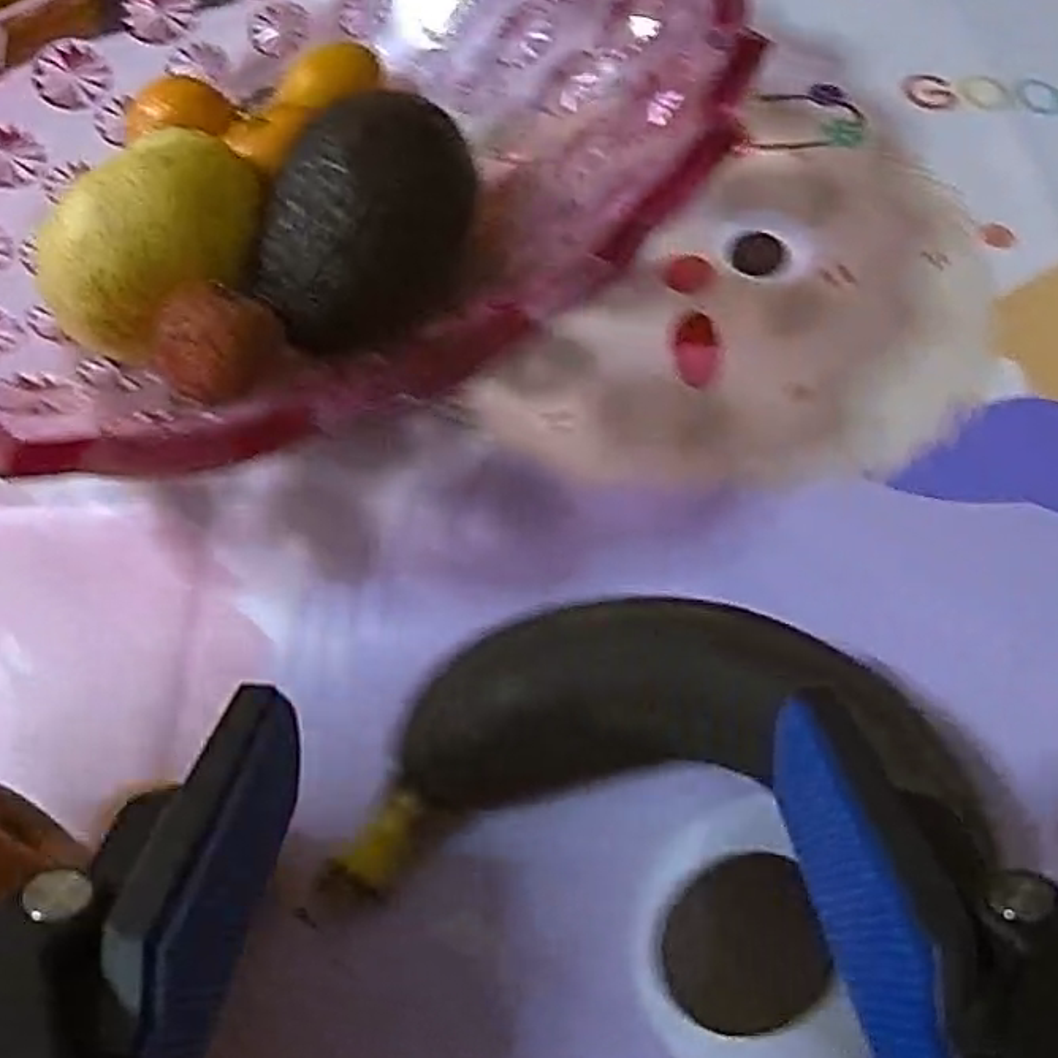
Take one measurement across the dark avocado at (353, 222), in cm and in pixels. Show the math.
Actual size: about 5.5 cm
Edge pixels: (267, 201), (471, 252)
Apparent size = sqrt((471 - 267)^2 + (252 - 201)^2) = 210 px
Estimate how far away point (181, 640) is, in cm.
23.0
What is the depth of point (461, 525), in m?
0.237
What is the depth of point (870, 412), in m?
0.238
